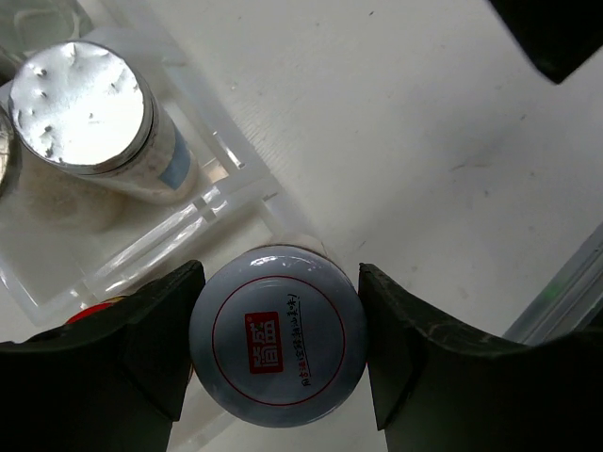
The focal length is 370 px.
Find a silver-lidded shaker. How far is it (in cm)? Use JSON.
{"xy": [85, 108], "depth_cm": 15.6}
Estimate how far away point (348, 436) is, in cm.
32.0
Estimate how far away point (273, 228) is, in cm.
30.0
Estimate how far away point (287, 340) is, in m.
0.110
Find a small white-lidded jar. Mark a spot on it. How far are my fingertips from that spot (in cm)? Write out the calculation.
Where the fingertips would meet: pixel (281, 271), depth ~ 14.9 cm
Small white-lidded jar: pixel (278, 334), depth ~ 11.0 cm
Forward = object depth - fingertip depth = 11.0 - 14.9 = -3.9 cm
Right of the fingertips ~ 0.1 cm
Down from the fingertips ~ 1.5 cm
Total distance = sqrt(forward**2 + right**2 + down**2) = sqrt((-3.9)**2 + 0.1**2 + 1.5**2) = 4.2 cm
